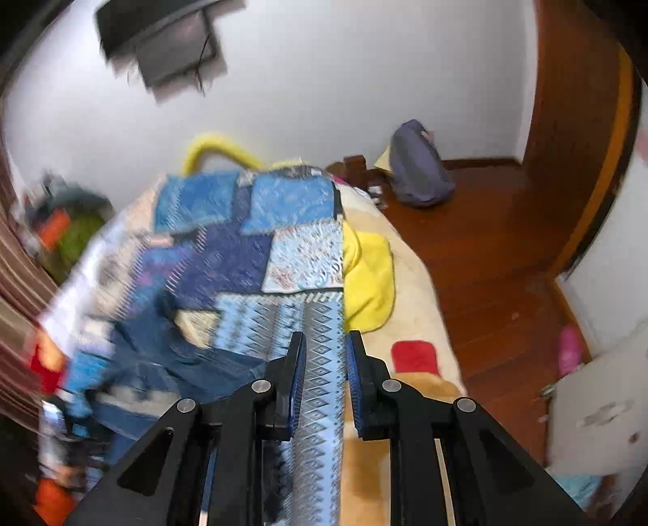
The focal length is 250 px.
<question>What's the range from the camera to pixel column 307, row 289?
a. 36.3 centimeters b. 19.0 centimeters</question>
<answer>a</answer>
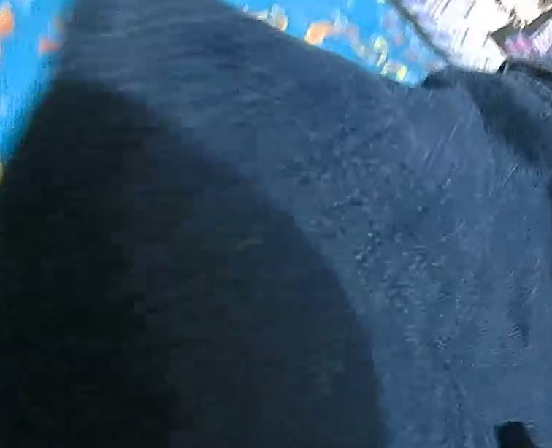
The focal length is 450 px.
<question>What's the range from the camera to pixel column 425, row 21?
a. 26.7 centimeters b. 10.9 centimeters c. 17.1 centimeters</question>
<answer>c</answer>
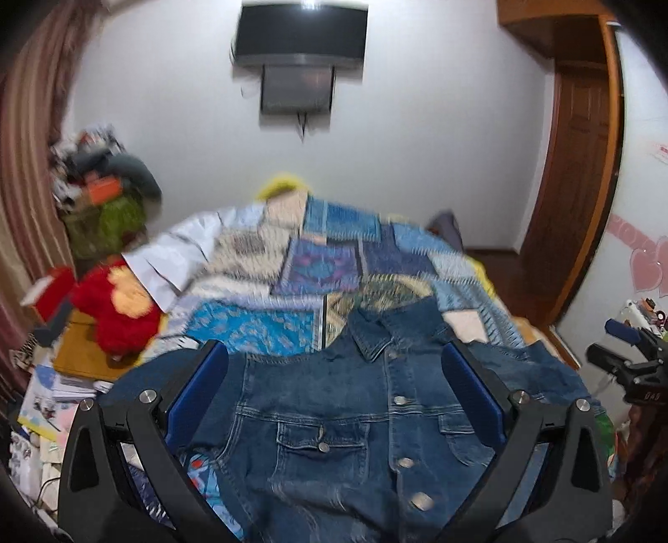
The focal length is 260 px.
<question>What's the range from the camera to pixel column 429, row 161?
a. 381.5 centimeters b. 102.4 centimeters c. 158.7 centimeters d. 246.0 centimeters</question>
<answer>c</answer>
